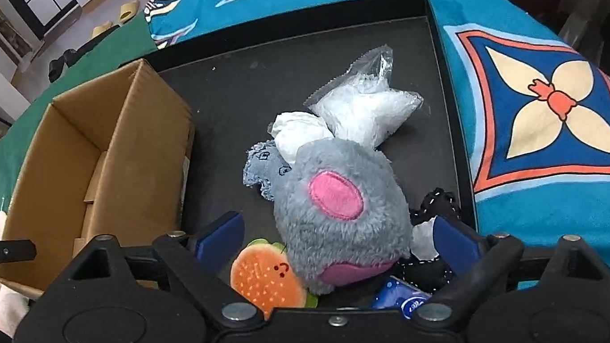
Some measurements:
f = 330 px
Operator: Which of the burger plush or the grey plush toy would a wiper moving upward from the image's bottom border reach sooner?
Robot: The burger plush.
Operator: If this photo were printed mirror-reversed across a two-page spread, which page would the black cloth at (434, 204) be on, right or left?
Robot: Left.
